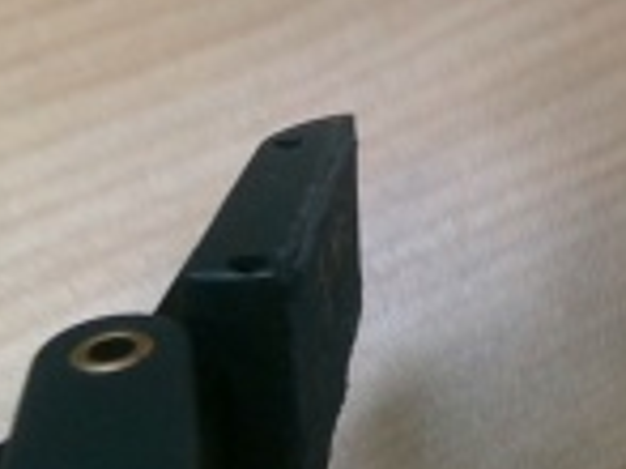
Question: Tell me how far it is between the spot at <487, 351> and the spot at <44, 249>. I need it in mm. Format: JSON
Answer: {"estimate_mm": 63}

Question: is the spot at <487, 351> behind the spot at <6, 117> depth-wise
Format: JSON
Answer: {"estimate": false}

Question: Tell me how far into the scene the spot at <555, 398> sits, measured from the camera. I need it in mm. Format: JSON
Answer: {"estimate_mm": 115}

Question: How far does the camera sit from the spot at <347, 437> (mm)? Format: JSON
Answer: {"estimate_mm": 118}

